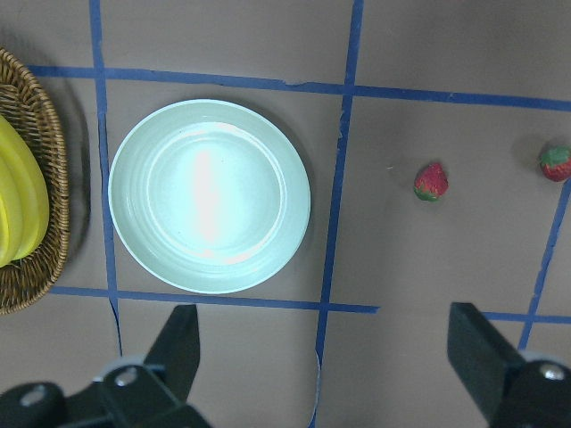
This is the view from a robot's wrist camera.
fingertips to the plate at (x=209, y=185), forward component along the gripper's pointing direction only? In inches, please. Number only.
Answer:
10.5
How far forward along the gripper's pointing direction does the strawberry at (x=431, y=183) sit relative to the gripper's fingertips? In inches, please. Number only.
Answer:
10.1
How far is the strawberry at (x=431, y=183) displaced sideways from the gripper fingers? In inches, please.
Answer:
right 4.6
Determine the lateral and vertical displacement of the end effector required to align it with the plate at (x=209, y=185) in the end effector's frame. In inches, please.
Answer:
left 4.0 and up 0.5
